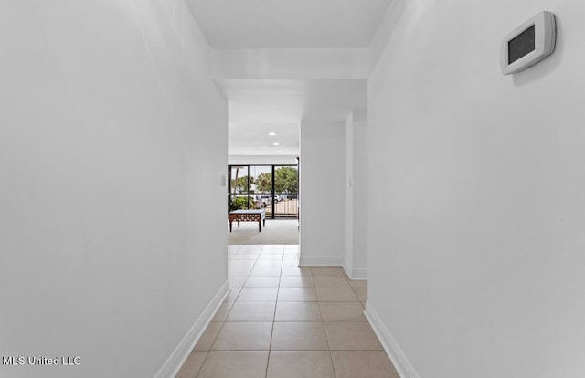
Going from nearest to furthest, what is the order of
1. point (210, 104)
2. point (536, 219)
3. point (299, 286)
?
1. point (536, 219)
2. point (210, 104)
3. point (299, 286)

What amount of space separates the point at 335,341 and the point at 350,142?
254 centimetres

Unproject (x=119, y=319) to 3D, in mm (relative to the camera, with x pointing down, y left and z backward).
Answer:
(566, 753, -1439)

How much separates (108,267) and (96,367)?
0.38m

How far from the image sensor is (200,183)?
8.61 ft

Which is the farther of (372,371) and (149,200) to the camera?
(372,371)

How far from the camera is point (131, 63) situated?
155 cm

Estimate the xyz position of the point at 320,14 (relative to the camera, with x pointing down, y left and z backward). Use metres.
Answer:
(-1.29, -0.21, -2.44)

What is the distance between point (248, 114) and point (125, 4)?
2.80 m

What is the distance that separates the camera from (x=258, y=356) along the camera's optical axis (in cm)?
222

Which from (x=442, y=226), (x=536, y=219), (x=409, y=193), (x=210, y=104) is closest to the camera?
(x=536, y=219)

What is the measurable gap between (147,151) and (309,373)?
63.3 inches

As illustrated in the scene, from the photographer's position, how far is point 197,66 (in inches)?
101

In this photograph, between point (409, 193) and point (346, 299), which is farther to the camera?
point (346, 299)

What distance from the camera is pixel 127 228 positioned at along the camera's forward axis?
1509 mm

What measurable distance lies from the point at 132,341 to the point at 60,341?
49cm

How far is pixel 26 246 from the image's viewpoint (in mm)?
957

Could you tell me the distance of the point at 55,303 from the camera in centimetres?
107

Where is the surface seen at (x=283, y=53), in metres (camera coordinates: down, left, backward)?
(-1.24, 0.08, -3.01)

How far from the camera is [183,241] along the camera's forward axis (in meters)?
2.23

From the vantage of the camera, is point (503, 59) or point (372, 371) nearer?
point (503, 59)

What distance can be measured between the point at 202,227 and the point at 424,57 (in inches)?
77.9

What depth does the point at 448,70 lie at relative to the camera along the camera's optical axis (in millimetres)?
1426
